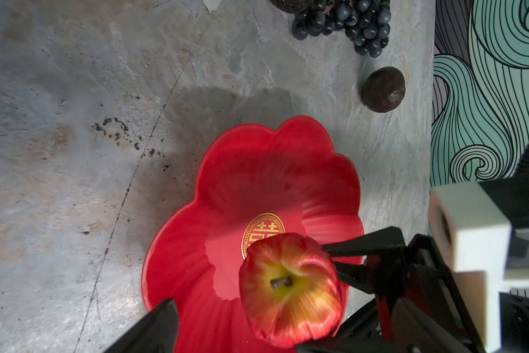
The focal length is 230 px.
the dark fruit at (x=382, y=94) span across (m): 0.058
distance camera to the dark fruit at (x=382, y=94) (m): 0.338
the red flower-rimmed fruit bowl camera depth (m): 0.269
